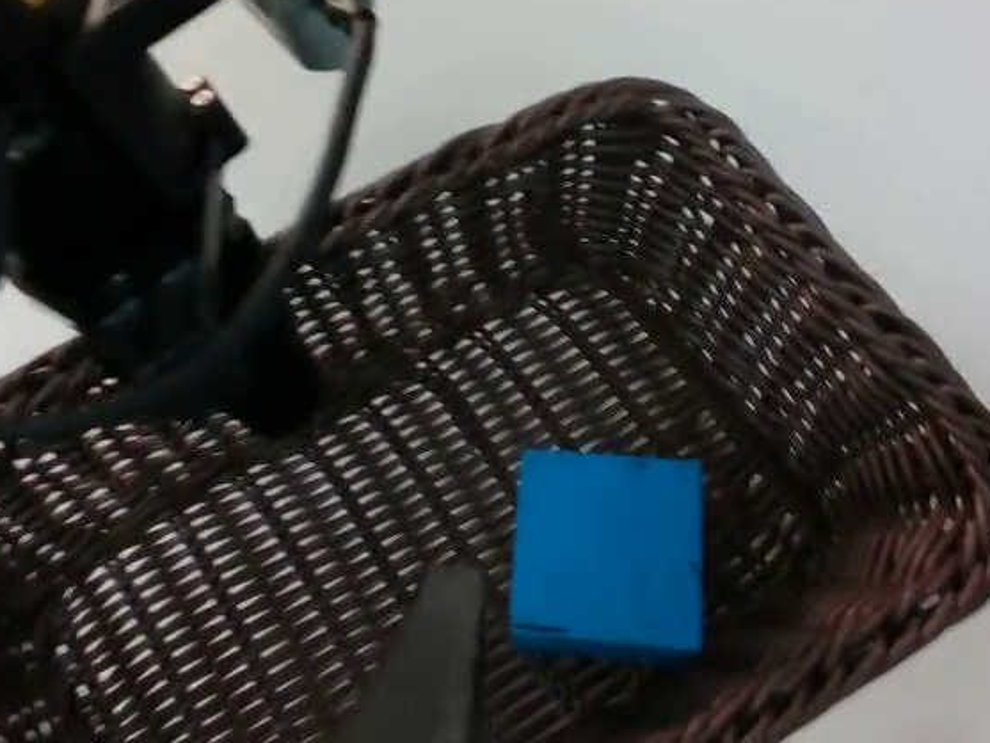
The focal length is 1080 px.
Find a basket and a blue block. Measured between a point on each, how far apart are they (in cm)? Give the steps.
Basket: pixel (592, 276), depth ~ 44.1 cm
Blue block: pixel (608, 525), depth ~ 31.4 cm
Offset in the image plane ~ 8.1 cm
Depth offset = 44.1 - 31.4 = 12.7 cm
Straight-line distance = sqrt(offset in the image plane**2 + depth offset**2) = sqrt(8.1**2 + 12.7**2) = 15.1 cm
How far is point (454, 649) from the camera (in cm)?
9.4
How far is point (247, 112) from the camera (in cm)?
57.1
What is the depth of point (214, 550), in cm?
40.9
